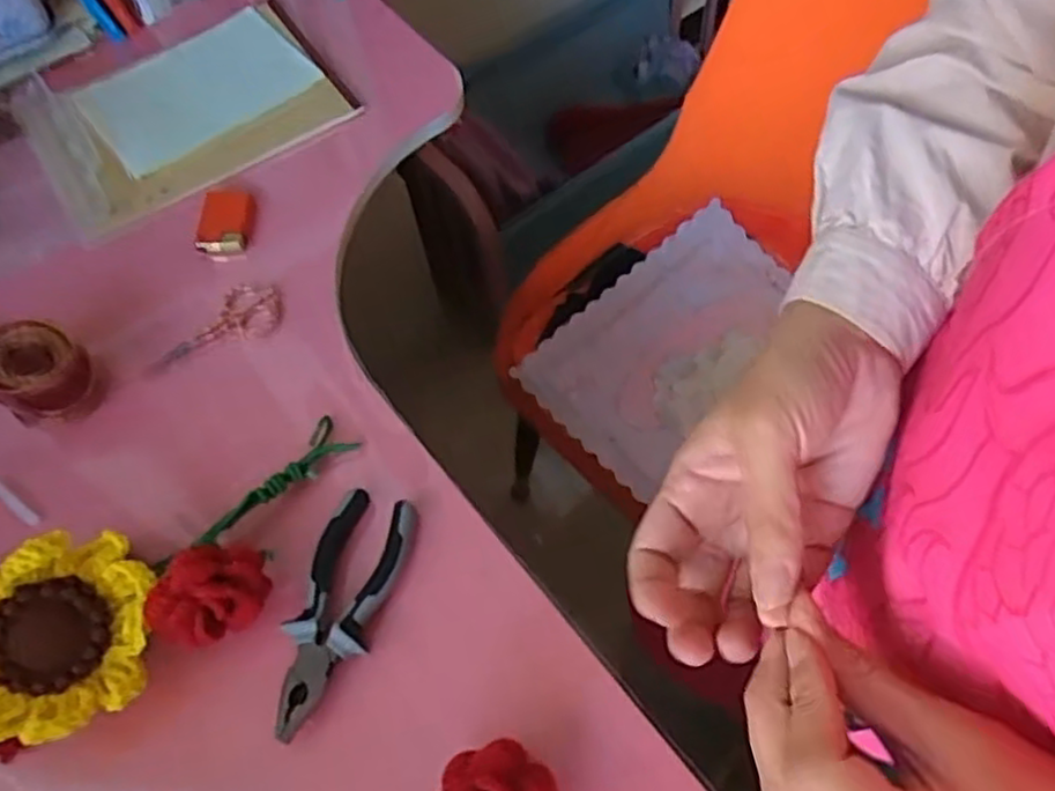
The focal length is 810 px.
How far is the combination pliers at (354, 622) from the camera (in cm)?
51.1
